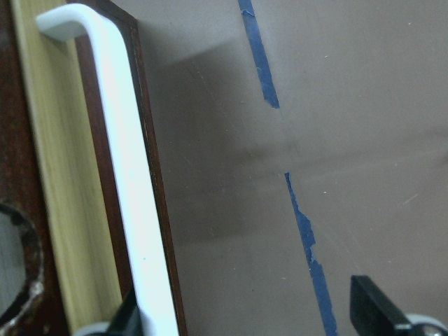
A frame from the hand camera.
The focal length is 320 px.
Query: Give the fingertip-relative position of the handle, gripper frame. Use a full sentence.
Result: For the tool tip to get to the handle, move it 3.2 in to the left, 4.8 in up and 0.4 in back.
